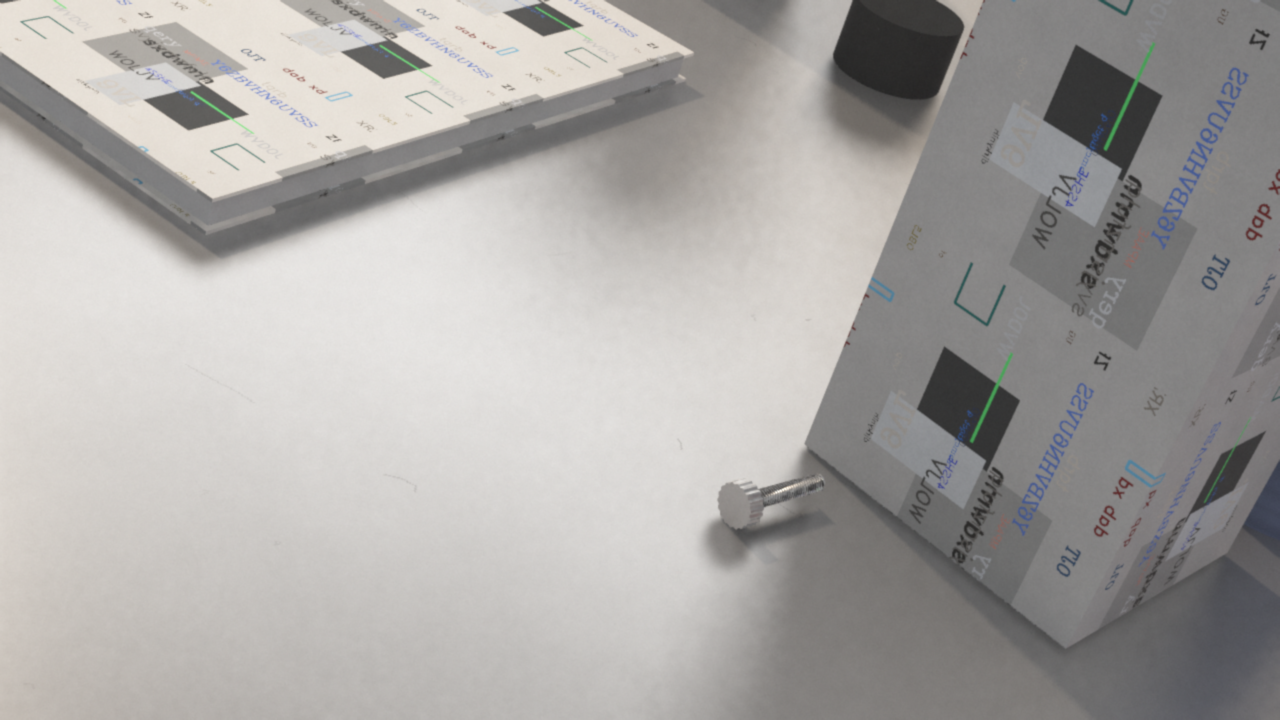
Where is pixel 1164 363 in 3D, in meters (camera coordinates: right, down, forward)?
(0.096, 0.001, 0.368)

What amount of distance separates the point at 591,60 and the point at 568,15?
0.03 meters

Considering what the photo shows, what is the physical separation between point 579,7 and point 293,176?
6.02 inches

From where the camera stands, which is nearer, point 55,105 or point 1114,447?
point 1114,447

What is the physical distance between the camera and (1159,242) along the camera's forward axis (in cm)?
36.3

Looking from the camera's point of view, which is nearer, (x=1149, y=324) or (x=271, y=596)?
(x=271, y=596)

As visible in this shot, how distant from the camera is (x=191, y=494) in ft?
1.18

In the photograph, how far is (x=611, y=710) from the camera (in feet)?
1.13

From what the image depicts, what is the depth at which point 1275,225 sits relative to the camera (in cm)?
34.7

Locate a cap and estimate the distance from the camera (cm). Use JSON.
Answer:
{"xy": [899, 45], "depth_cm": 60.4}

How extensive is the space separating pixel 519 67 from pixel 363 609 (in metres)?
0.22

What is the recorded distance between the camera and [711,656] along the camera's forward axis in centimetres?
36.4

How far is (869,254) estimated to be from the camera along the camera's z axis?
1.700ft

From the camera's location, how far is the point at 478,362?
42.3cm

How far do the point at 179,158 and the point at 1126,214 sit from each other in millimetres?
204

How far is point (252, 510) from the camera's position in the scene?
0.36 meters

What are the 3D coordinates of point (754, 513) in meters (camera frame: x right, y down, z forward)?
(0.023, 0.030, 0.395)

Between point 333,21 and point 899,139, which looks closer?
point 333,21
